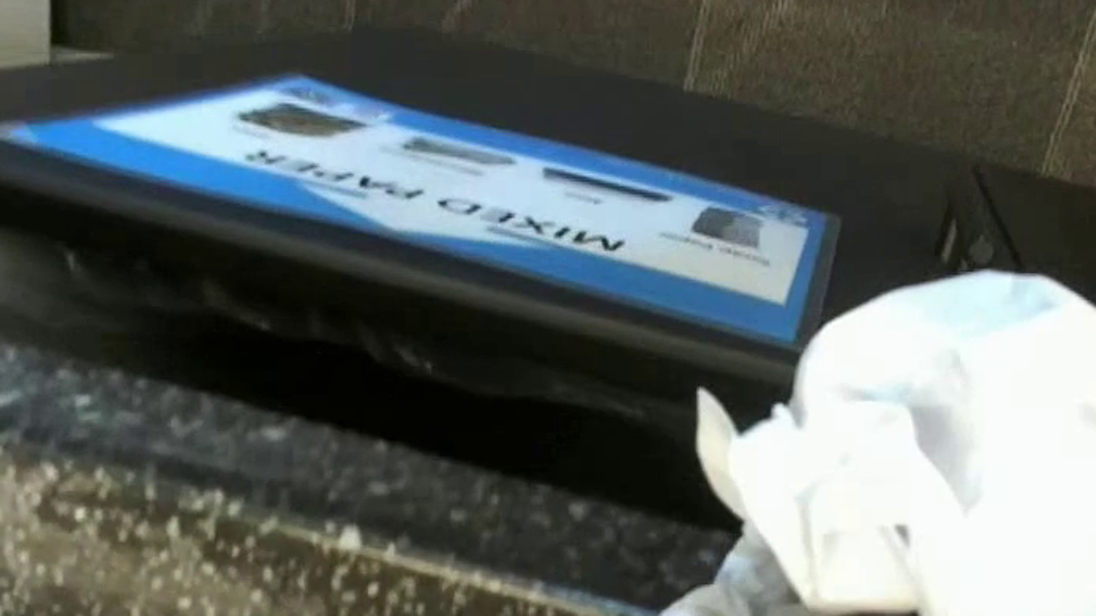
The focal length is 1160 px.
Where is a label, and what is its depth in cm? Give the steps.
Location: (637, 232)
Edges: (141, 105), (813, 279)
Size in the image = √((813 - 141)² + (279 - 105)²) = 694 px
True size ≈ 28.1 cm
Depth = focal length · true size / size in the image = 1160 · 28.1 / 694 = 47.0 cm
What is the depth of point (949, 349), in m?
0.146
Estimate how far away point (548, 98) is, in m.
0.707
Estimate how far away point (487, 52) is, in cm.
84.8
